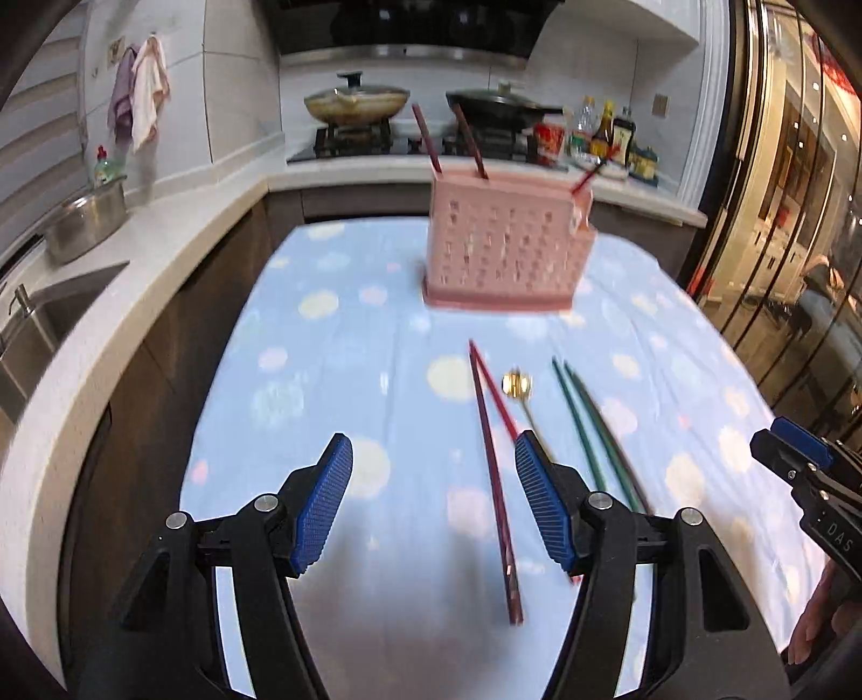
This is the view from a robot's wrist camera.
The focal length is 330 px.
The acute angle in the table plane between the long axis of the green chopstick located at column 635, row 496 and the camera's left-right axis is 76 degrees.
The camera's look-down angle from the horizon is 44 degrees.
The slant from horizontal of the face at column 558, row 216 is 88 degrees.
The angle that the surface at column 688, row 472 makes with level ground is 0 degrees.
